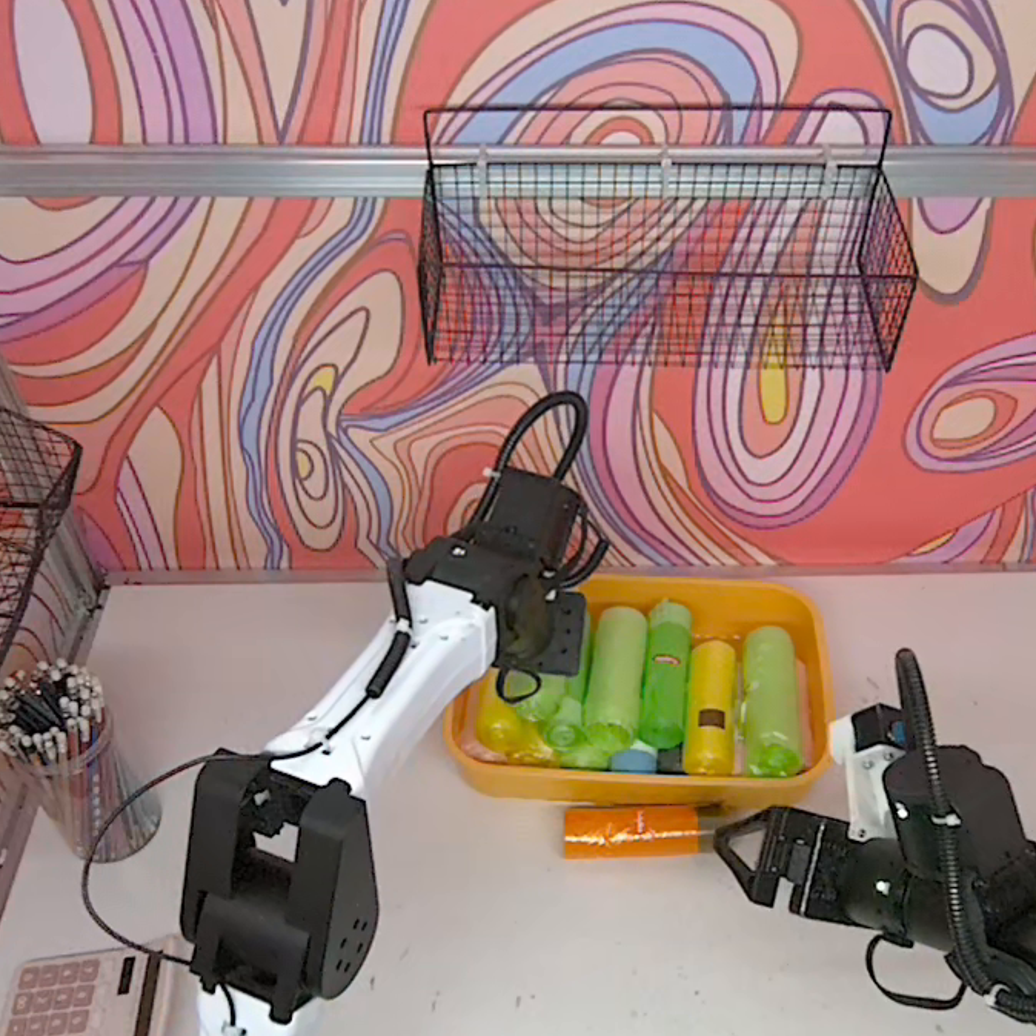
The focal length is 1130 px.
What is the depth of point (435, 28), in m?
0.850
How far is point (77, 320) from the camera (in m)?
1.019
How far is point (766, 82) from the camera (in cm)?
88.9
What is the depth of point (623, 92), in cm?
89.2
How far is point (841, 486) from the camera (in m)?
1.185
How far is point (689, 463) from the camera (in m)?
1.161
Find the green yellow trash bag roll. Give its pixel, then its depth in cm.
(710, 737), 99.0 cm
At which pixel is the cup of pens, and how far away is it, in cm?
(51, 715), 91.3 cm
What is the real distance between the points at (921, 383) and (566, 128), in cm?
42.1
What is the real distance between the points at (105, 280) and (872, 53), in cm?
66.7
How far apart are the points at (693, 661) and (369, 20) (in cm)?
58.3
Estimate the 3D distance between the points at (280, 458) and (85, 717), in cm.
37.7
